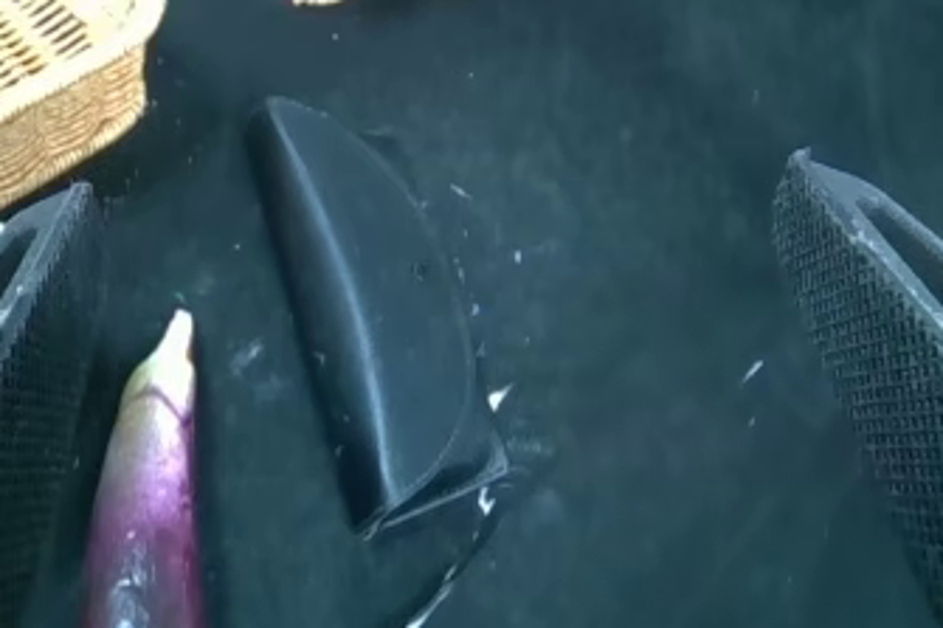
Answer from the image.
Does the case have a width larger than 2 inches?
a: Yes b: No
a
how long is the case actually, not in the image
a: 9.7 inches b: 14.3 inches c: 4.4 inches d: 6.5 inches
d
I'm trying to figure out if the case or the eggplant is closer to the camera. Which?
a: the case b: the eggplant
b
